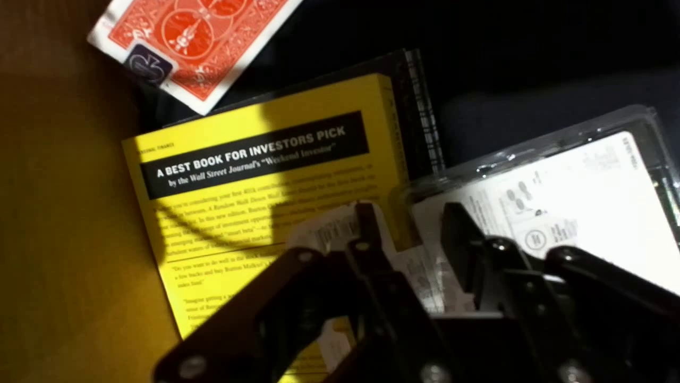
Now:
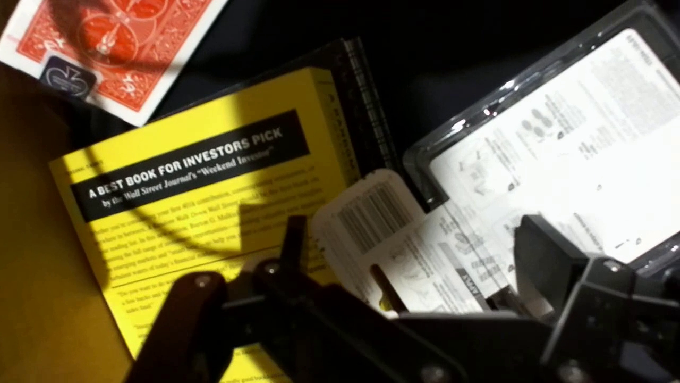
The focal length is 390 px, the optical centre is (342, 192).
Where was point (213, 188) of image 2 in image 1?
[274, 177]
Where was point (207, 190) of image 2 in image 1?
[269, 178]
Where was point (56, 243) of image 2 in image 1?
[124, 216]
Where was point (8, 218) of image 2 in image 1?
[90, 188]
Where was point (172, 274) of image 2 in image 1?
[225, 254]
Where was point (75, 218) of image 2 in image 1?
[141, 195]
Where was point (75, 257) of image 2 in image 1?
[138, 230]
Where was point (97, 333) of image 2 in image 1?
[152, 303]
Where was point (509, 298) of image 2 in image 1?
hidden
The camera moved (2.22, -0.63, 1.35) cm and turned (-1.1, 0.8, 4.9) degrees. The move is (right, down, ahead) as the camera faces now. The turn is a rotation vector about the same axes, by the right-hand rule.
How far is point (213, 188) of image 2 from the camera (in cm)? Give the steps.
Match in image 1: (274, 177)
Lens distortion: small
Corrected for the turn = (274, 177) rotated by (1.1, -0.8, -4.9) degrees = (267, 176)
Disparity in x = 267 - 213 = 54 px
Pixels from centre = 267 - 342 = -75 px
Depth = (focal length * move right - pixels from centre * move ahead) / disparity = (390 * 2.22 - (-75) * 1.35) / 54 = (865.8 - (-101.25)) / 54 = 967.05 / 54 = 17.9 cm
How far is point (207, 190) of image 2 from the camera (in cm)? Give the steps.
Match in image 1: (269, 178)
Lens distortion: small
Corrected for the turn = (269, 178) rotated by (1.1, -0.8, -4.9) degrees = (262, 177)
Disparity in x = 262 - 207 = 55 px
Pixels from centre = 262 - 342 = -80 px
Depth = (focal length * move right - pixels from centre * move ahead) / disparity = (390 * 2.22 - (-80) * 1.35) / 55 = (865.8 - (-108)) / 55 = 973.8 / 55 = 17.7 cm
